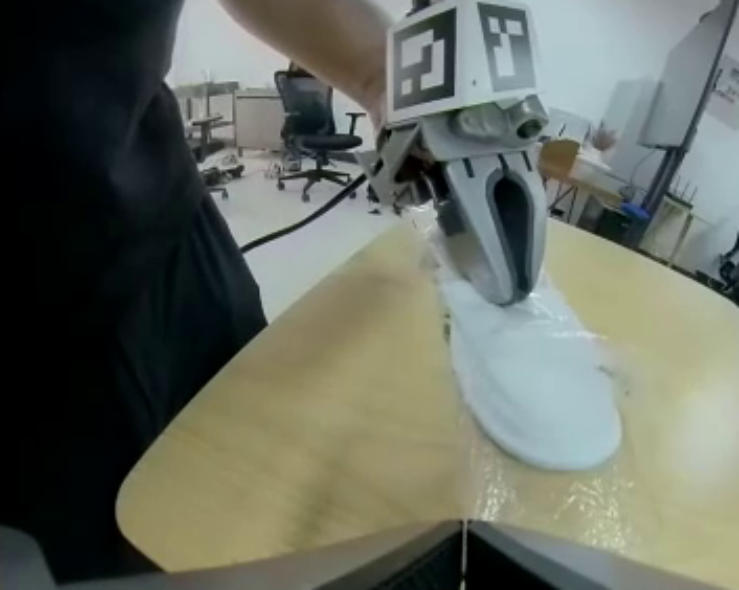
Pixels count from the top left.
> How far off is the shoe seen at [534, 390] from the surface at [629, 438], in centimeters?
8 centimeters.
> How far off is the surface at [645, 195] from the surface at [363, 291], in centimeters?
201 centimeters.
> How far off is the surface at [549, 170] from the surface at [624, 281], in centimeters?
92 centimeters.
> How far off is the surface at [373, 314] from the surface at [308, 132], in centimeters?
306 centimeters.
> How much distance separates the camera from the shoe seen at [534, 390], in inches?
6 inches.
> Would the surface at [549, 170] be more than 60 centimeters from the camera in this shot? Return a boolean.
True
